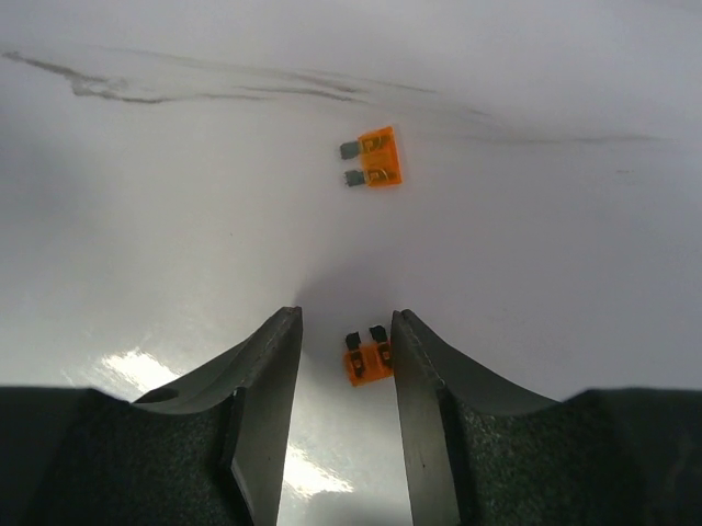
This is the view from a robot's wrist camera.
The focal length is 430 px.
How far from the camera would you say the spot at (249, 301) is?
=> ~151 mm
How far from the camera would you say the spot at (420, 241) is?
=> ~150 mm
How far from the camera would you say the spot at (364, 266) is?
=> ~150 mm
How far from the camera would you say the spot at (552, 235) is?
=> ~151 mm
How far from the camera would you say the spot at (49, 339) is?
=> ~150 mm
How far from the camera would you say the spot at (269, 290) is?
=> ~150 mm
